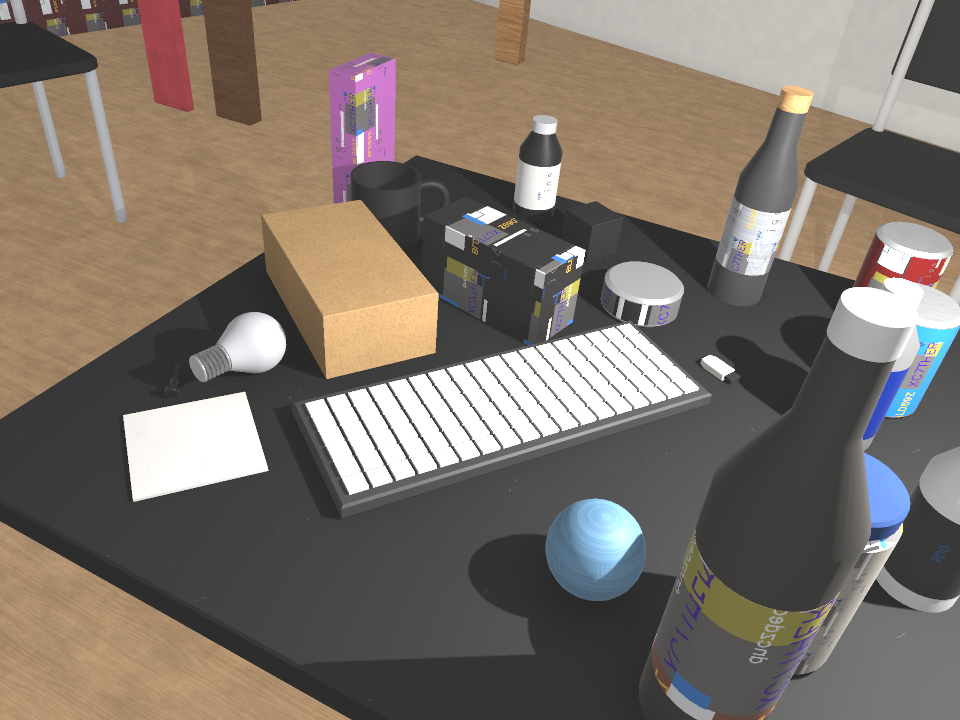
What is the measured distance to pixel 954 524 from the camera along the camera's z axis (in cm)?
52.5

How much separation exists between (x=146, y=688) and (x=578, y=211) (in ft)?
3.101

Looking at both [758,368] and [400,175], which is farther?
[400,175]

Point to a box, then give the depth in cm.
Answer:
(361, 117), 92.5 cm

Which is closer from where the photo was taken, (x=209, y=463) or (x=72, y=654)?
(x=209, y=463)

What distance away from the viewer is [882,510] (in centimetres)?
44.3

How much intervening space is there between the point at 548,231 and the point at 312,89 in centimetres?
260.8

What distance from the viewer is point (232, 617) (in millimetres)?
526

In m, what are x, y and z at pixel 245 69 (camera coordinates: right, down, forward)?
(-0.831, -1.029, 2.810)

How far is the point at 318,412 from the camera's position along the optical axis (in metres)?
0.667

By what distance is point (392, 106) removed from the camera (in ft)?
3.213

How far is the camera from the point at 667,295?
82.6cm

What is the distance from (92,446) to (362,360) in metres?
0.235

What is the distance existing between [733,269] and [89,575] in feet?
3.767

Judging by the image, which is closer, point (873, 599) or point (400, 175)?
point (873, 599)

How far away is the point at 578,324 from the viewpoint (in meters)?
0.833

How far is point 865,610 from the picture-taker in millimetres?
570

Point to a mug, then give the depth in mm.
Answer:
(394, 202), 885 mm

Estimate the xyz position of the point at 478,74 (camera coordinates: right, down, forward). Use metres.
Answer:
(-0.007, -1.299, 3.610)
